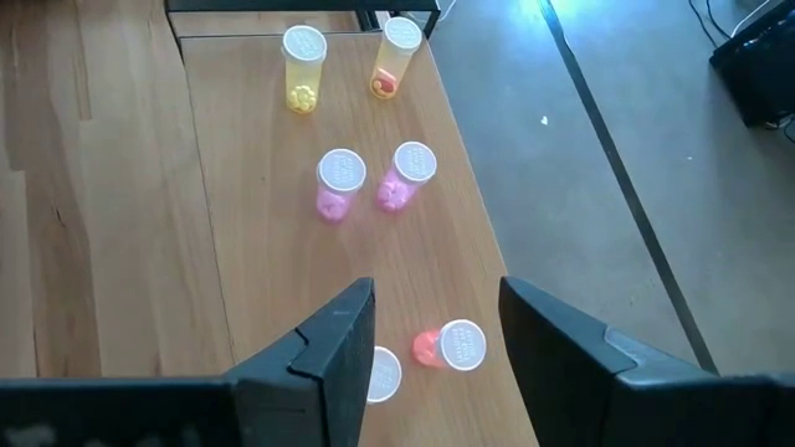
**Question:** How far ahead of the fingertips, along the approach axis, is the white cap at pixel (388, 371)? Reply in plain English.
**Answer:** Approx. 6.5 cm.

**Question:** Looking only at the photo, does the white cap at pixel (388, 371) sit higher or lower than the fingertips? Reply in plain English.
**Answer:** In the photo, the white cap at pixel (388, 371) appears lower than the fingertips.

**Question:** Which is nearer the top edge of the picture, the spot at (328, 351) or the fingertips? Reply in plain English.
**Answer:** The fingertips are closer to the top edge than the spot at (328, 351).

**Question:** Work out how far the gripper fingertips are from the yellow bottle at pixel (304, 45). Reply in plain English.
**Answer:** Approximately 19.8 cm.

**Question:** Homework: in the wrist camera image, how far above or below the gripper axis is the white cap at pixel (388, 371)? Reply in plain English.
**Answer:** The white cap at pixel (388, 371) is 8.3 cm down.

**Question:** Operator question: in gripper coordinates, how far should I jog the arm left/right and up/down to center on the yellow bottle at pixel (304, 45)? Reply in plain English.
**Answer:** The in-plane displacement from the gripper axis to the yellow bottle at pixel (304, 45) amounts to 7.2 cm to the left and 7.1 cm up.

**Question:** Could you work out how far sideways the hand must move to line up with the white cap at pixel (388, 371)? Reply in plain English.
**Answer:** 1.9 cm to the left.

